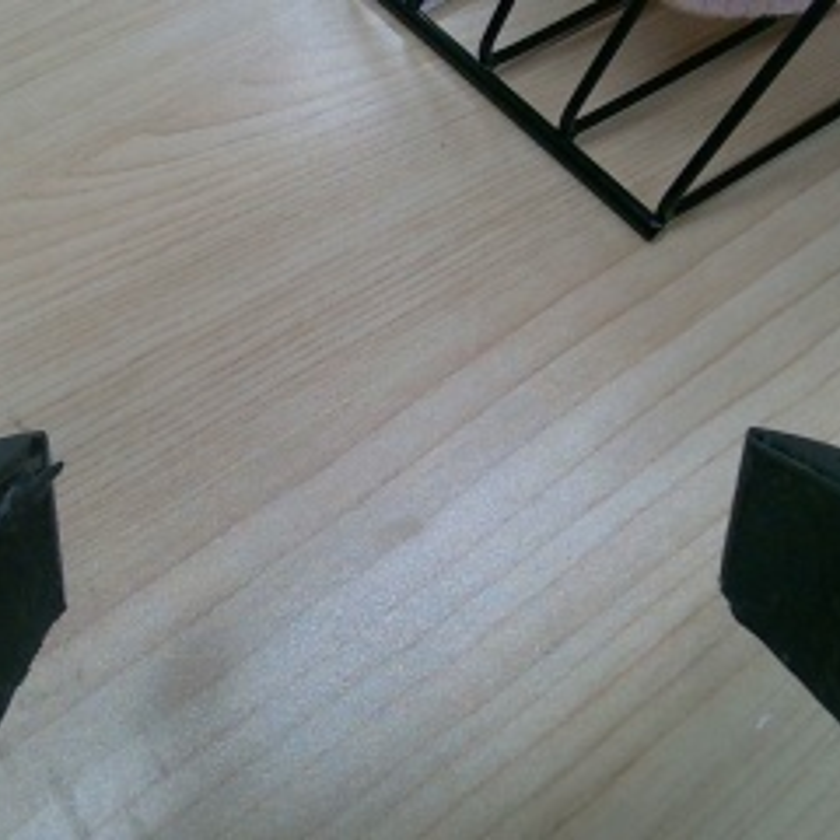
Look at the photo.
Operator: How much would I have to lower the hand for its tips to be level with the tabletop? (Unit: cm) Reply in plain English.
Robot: The tips are 3.6 centimetres up.
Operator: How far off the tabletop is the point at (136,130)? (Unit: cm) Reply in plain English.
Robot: Its height is 0.0 centimetres.
